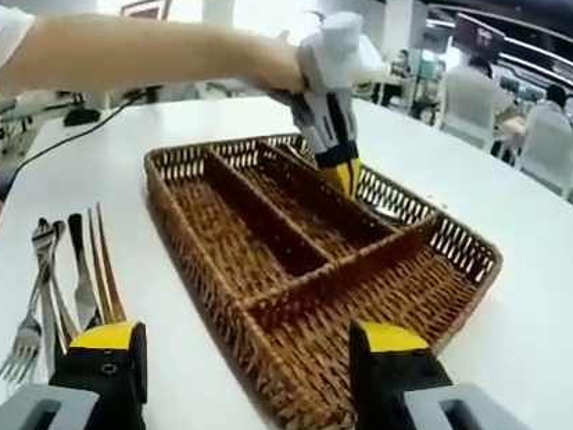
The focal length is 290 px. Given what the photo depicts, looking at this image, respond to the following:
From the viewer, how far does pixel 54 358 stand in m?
0.139

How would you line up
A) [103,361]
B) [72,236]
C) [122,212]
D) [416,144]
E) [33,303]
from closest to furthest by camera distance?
[103,361] < [33,303] < [72,236] < [122,212] < [416,144]

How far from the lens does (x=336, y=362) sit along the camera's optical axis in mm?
185

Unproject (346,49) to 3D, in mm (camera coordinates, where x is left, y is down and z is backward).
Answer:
(-59, -149, -236)

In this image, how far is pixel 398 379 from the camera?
7.1cm

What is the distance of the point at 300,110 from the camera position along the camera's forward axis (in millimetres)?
295

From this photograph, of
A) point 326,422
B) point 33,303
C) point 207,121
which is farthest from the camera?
point 207,121

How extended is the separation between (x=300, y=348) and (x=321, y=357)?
0.016 metres

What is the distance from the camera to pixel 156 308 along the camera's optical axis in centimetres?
20.4

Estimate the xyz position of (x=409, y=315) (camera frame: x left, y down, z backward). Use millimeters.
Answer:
(-108, 86, -228)

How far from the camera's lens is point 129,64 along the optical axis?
8.80 inches

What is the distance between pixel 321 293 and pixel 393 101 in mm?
4062

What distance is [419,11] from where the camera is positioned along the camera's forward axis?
3.936 metres

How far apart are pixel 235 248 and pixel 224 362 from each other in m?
0.117

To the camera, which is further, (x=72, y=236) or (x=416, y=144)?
(x=416, y=144)

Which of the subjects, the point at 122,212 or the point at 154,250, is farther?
the point at 122,212

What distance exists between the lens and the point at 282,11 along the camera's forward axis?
3.703 metres

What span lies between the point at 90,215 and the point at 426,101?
4132 mm

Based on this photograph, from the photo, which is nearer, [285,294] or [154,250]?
[285,294]

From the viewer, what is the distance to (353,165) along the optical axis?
329mm

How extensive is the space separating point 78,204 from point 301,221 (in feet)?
0.894

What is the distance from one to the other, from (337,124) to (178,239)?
0.212m

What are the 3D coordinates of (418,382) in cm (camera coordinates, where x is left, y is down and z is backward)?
(-3.9, 4.7, -6.9)
